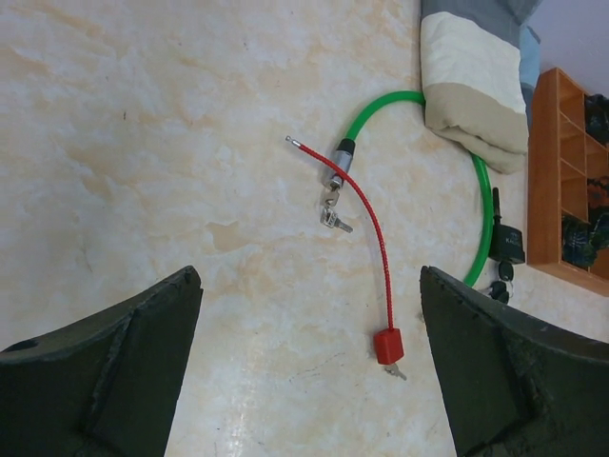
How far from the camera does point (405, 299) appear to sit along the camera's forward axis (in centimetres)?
44.4

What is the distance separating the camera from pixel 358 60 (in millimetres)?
460

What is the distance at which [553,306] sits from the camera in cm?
60.1

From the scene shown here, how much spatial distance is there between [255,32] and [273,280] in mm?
260

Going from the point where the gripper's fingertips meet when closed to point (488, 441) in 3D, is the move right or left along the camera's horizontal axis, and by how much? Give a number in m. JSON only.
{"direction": "right", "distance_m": 0.044}

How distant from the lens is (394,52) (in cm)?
49.6

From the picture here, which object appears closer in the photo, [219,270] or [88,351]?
[88,351]

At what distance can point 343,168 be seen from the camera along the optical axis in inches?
15.77

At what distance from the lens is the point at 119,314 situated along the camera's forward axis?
97 millimetres

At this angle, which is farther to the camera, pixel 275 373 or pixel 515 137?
pixel 515 137

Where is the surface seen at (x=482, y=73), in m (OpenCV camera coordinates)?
(0.239, -0.214, 0.508)

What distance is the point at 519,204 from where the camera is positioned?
1.948 ft

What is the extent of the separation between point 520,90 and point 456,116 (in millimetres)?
162

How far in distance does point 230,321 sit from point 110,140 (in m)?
0.185

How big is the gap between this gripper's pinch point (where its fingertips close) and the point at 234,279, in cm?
20.7

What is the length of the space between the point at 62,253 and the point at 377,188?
0.323m

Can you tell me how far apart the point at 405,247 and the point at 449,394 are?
34.7 cm

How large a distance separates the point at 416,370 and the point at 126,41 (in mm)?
454

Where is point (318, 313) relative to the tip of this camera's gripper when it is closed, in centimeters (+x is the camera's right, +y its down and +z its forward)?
(0.8, 6.7, 23.2)

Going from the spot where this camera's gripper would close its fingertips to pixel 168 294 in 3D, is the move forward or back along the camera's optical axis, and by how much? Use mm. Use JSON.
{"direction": "back", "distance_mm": 33}

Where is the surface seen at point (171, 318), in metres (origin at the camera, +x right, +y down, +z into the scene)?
(-0.044, 0.029, 0.119)

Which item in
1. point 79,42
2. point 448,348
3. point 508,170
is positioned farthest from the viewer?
point 508,170

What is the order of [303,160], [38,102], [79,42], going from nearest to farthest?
[38,102] → [79,42] → [303,160]

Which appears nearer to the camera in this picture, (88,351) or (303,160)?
(88,351)

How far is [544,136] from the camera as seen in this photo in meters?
0.612

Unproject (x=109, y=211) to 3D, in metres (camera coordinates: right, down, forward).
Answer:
(-0.162, -0.014, 0.299)

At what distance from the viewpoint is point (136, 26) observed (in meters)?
0.330
